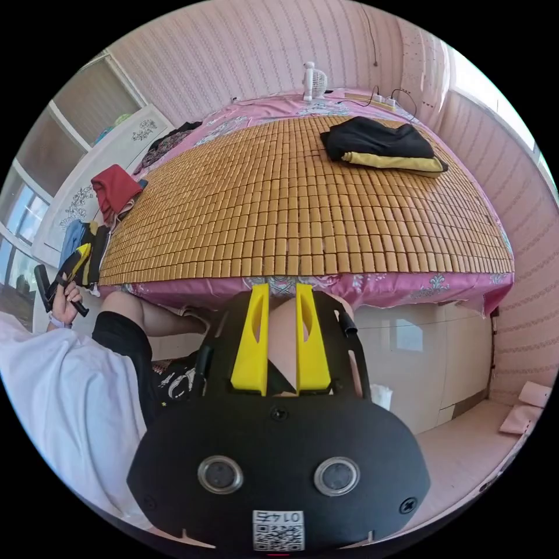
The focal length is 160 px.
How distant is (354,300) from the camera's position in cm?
28.7

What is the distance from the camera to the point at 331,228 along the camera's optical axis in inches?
10.77

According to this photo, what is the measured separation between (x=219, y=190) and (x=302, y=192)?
0.233m

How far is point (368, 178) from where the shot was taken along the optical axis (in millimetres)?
292

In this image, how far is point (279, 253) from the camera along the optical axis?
28.0 centimetres

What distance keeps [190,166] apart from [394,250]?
0.753m

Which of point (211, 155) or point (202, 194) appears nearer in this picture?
point (202, 194)

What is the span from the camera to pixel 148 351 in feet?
1.029

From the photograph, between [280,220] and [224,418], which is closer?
[224,418]

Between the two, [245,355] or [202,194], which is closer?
[245,355]

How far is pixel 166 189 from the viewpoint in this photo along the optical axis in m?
0.486

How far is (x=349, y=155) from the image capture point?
28.1 cm

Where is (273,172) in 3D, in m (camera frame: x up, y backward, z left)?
(0.283, -0.355, 0.015)

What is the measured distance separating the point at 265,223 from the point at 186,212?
257mm

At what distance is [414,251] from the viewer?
0.732 ft

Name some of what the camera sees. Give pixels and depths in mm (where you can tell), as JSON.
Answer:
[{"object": "small white fan", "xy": [314, 78]}, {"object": "red garment", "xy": [116, 186]}, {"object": "bamboo mat", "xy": [262, 198], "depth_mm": 331}]

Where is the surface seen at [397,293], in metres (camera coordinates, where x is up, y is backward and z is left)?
(-0.017, -0.262, -0.224)

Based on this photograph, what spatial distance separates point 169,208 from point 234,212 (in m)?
0.282
